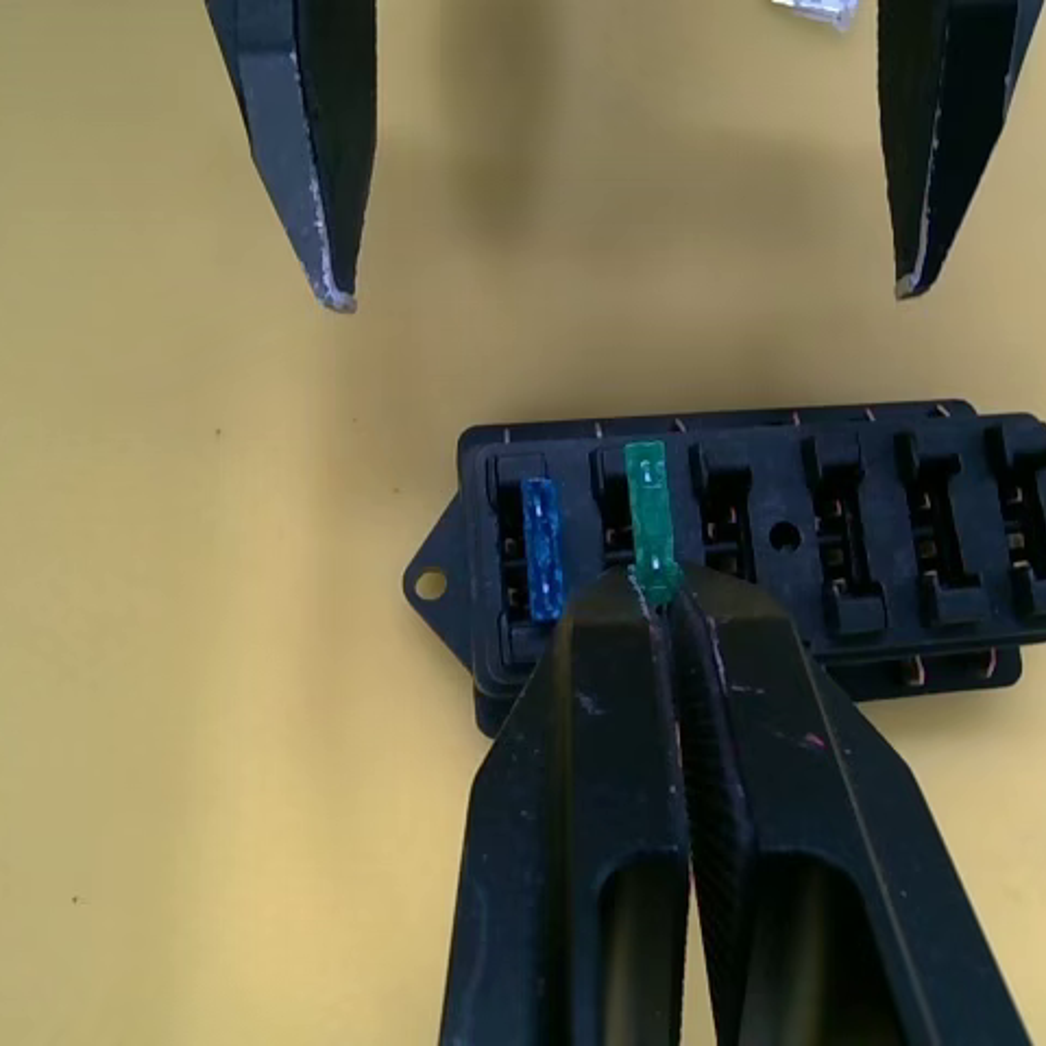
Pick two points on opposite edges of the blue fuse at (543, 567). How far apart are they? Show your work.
Real size ≈ 2.0 cm
Edges: (538, 477), (547, 621)
Size in the image = sqrt((547 - 538)^2 + (621 - 477)^2) = 144 px
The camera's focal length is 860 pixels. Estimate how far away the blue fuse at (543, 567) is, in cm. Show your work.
Distance = focal length * real size / size in the image = 860 * 2.0 / 144 = 11.9 cm
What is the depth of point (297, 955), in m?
0.126
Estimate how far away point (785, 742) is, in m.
0.065
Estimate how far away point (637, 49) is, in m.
0.163
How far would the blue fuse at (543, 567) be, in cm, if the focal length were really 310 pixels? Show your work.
Distance = focal length * real size / size in the image = 310 * 2.0 / 144 = 4.3 cm
